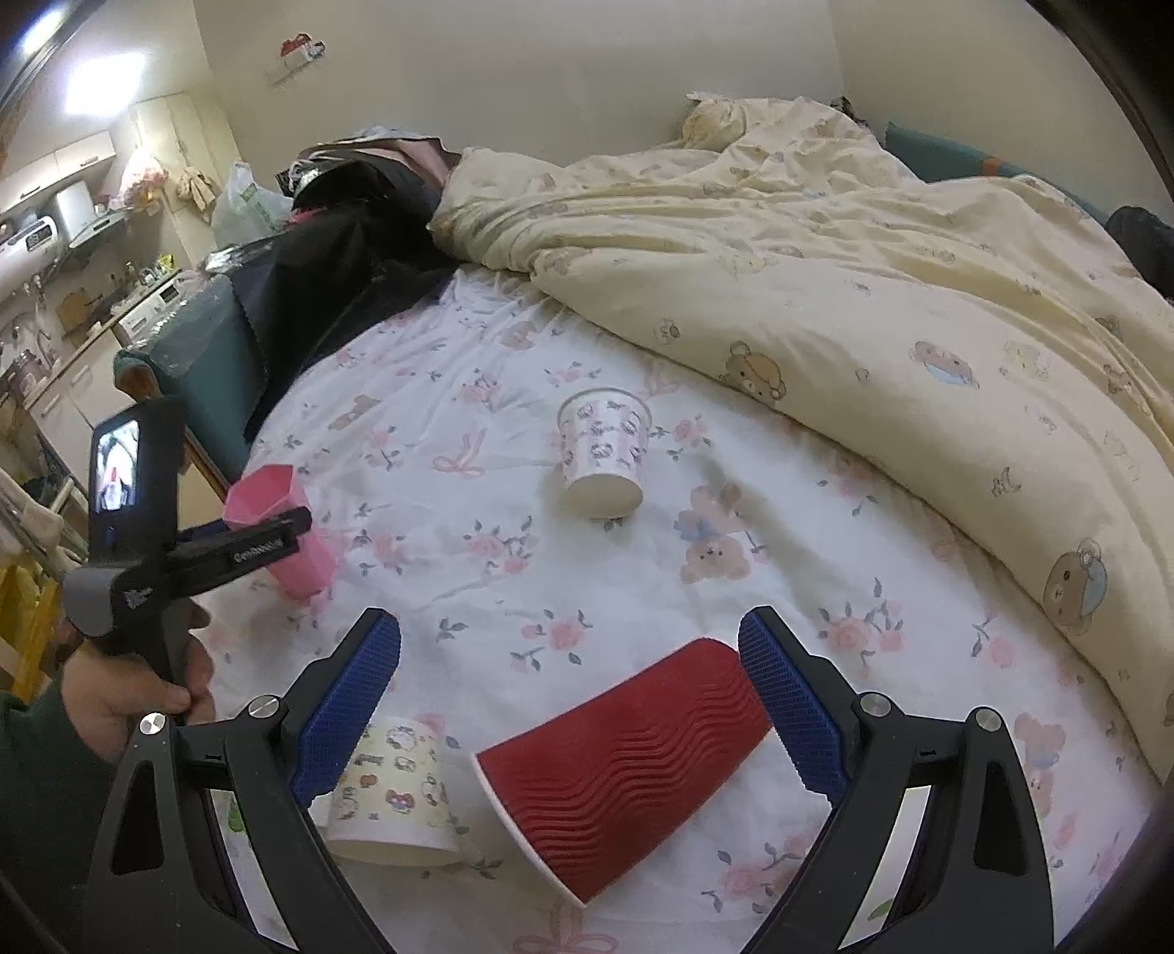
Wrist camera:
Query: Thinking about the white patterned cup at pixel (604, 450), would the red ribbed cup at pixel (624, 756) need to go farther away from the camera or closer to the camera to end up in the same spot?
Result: farther
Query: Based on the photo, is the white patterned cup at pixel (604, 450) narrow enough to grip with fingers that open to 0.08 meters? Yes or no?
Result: Yes
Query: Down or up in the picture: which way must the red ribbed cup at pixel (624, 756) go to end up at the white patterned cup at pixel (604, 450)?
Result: up
